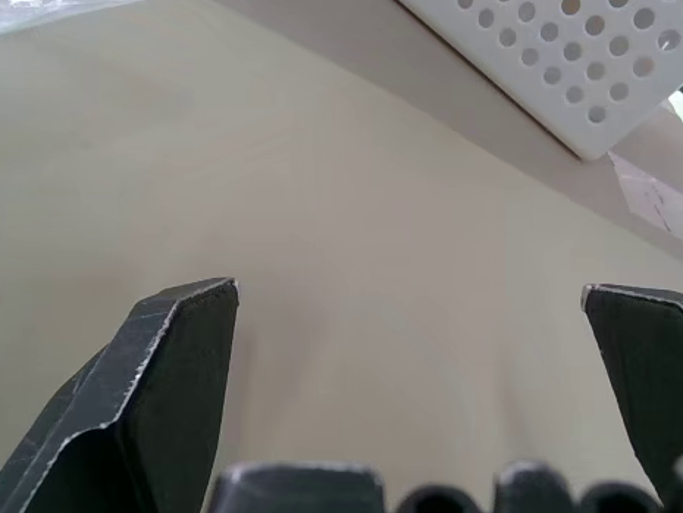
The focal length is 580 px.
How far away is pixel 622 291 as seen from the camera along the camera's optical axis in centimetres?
9.2

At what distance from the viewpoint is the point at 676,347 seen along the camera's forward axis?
0.075 meters

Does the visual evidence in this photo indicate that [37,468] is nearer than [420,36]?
Yes

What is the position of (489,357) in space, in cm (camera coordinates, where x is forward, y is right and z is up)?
(14.8, 3.8, -2.6)

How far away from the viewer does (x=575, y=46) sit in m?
0.246

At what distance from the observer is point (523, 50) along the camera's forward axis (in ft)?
0.841

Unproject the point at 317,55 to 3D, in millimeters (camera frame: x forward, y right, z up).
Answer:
(218, -9, 75)

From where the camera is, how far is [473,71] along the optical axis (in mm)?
291

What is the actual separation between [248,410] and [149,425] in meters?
0.043

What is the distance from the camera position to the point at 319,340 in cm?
12.7

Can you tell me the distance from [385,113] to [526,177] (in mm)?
72

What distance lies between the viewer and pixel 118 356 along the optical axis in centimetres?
6.9

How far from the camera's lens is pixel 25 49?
5.51 inches

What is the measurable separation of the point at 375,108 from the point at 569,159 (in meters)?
0.124

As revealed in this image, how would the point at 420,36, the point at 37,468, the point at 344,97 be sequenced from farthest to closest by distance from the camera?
the point at 420,36 → the point at 344,97 → the point at 37,468

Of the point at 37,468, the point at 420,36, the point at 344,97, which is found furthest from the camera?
the point at 420,36

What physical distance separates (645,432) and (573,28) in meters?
0.209

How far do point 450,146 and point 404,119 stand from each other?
0.071ft

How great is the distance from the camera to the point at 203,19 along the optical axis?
189 mm

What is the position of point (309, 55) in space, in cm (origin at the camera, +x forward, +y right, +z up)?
(21.5, -1.2, 7.4)

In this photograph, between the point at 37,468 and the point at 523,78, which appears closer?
the point at 37,468

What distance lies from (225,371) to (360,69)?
0.161 metres
